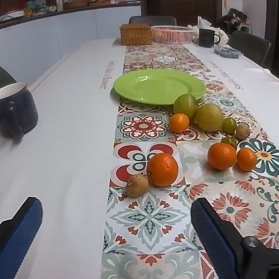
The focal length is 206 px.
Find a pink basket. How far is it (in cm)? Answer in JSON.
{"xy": [173, 33], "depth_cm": 95.4}
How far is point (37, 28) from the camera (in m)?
1.485
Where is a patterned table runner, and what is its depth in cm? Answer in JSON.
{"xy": [152, 217], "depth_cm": 22.2}
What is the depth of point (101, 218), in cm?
22.8
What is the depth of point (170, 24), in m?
1.307
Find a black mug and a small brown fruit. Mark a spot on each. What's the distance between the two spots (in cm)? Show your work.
Black mug: pixel (207, 37), depth ≈ 88.4 cm
Small brown fruit: pixel (137, 185), depth ≈ 23.6 cm
Difference across the image ≈ 74.7 cm
Depth difference = 88.4 - 23.6 = 64.8 cm
Total distance = sqrt(difference across the image^2 + depth difference^2) = sqrt(74.7^2 + 64.8^2) = 98.9 cm
